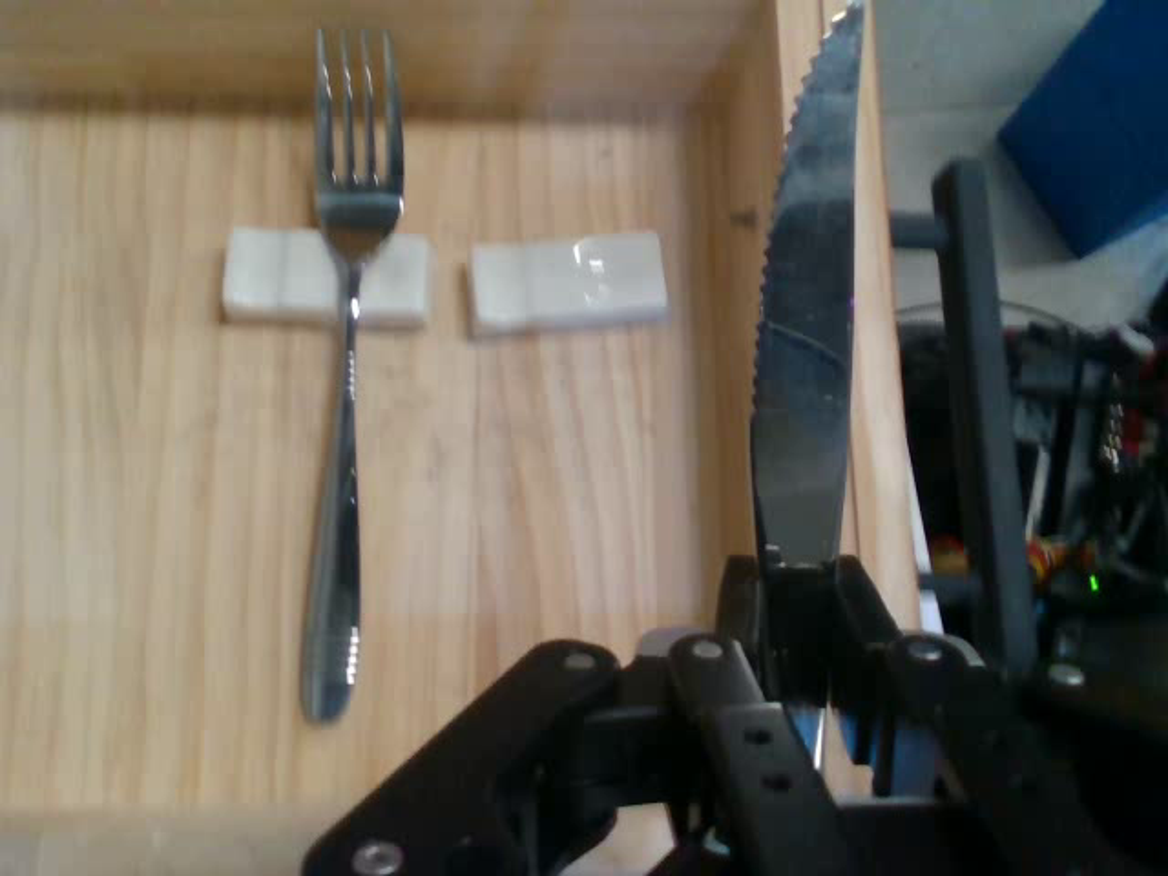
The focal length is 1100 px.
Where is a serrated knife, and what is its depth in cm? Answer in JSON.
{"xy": [807, 349], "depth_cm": 17.6}
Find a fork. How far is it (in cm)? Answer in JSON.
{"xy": [349, 384], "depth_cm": 41.2}
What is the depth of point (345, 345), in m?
0.414
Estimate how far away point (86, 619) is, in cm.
39.3
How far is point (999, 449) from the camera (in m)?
0.385
